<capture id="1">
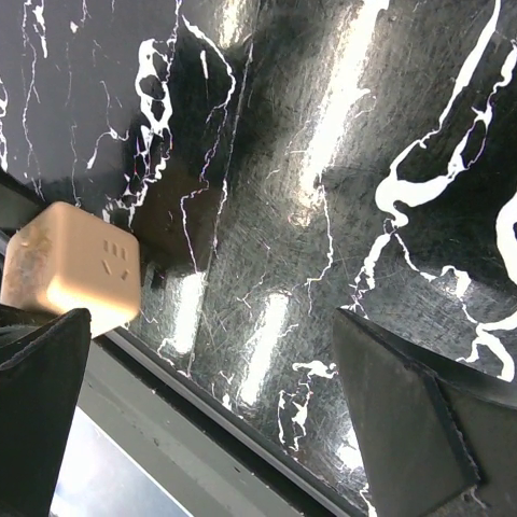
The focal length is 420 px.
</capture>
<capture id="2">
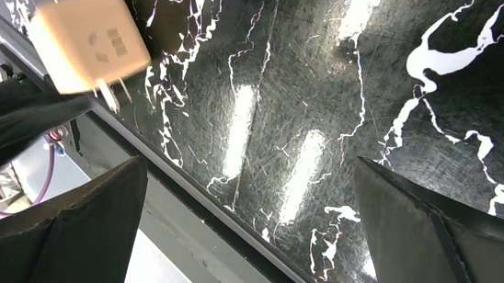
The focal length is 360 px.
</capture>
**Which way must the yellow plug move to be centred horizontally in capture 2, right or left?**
Right

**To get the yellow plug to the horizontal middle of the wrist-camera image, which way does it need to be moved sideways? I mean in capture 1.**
Right

